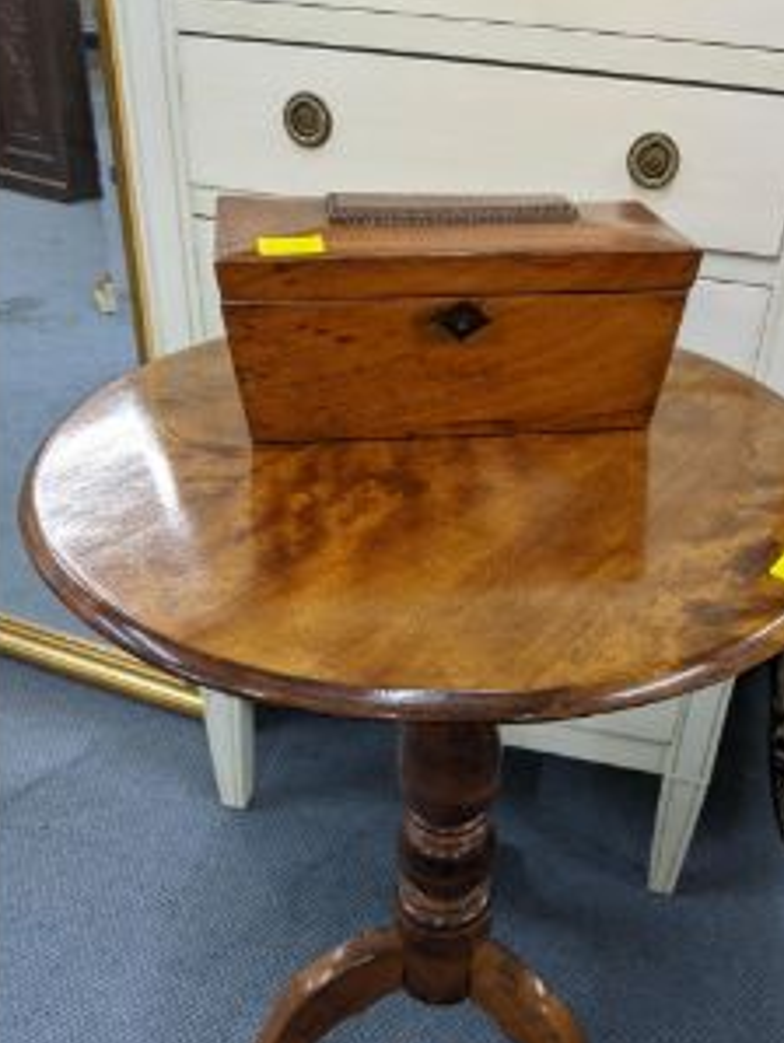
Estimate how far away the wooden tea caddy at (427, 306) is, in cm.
75.4
